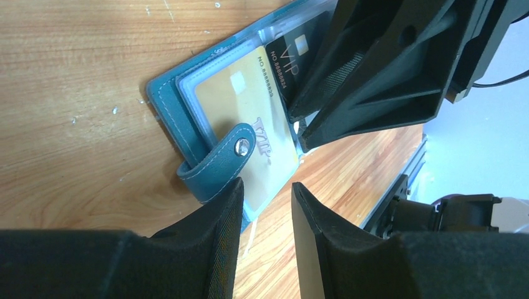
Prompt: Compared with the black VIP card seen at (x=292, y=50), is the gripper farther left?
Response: Yep.

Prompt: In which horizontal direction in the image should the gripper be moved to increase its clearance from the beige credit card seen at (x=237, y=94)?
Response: Right.

